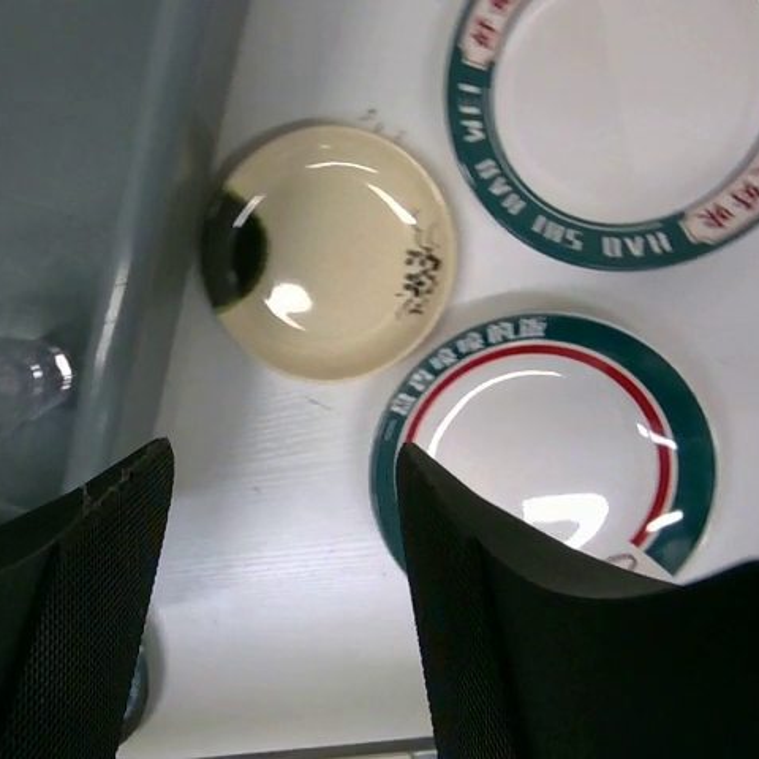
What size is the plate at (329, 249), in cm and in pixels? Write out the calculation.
Actual size ≈ 15.1 cm
Opposite edges: (240, 343), (418, 165)
Size in pixels = √((418 − 240)² + (343 − 165)²) = 252 px
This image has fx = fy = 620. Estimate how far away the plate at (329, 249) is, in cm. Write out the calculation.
Depth = focal length × actual size / size in pixels = 620 × 15.1 / 252 = 37.2 cm
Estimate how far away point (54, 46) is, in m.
0.385
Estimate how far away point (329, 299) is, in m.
0.386
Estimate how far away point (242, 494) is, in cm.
41.9
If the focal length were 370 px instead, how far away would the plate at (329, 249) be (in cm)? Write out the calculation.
Depth = focal length × actual size / size in pixels = 370 × 15.1 / 252 = 22.2 cm
